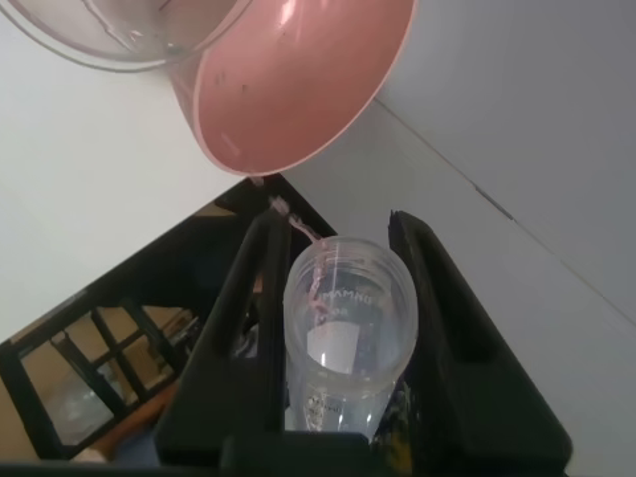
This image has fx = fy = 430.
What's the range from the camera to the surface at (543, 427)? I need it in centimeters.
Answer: ~6.8cm.
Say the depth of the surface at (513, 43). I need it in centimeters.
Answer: ~29.5cm.
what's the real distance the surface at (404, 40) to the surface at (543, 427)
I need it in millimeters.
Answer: ~254mm.
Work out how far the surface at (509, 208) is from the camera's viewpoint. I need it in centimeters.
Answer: ~39.9cm.
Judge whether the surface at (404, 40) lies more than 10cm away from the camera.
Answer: Yes.
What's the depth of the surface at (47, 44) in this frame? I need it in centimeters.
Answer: ~19.3cm.
